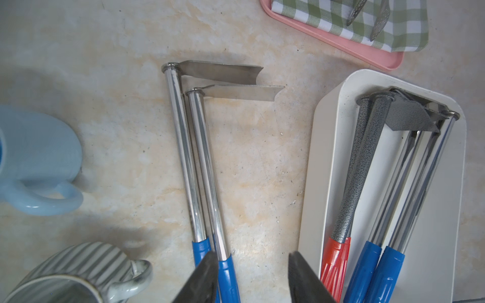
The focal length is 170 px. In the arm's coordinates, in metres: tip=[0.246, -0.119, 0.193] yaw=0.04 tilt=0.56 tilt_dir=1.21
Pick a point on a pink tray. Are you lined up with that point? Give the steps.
Pink tray: pixel (383, 59)
Spot straight below the gripper: (220, 197)
Gap right in the image ≈ 0.321 m
Gap up in the image ≈ 0.243 m
Image right, in the arm's axes = (cos(yaw), sin(yaw)) = (cos(0.04), sin(0.04)) = (0.999, 0.040)
Image up, in the arm's axes = (-sin(yaw), cos(yaw)) = (-0.040, 0.999)
Move = gap right × image right + gap up × image up = 0.321 × (0.999, 0.040) + 0.243 × (-0.040, 0.999) = (0.311, 0.256) m
Goal = tip + move = (0.246, -0.119) + (0.311, 0.256) = (0.557, 0.137) m
Distance to move = √(0.311² + 0.256²) = 0.403 m
Lined up (within 0.02 m)? 0.403 ≥ 0.02, so no
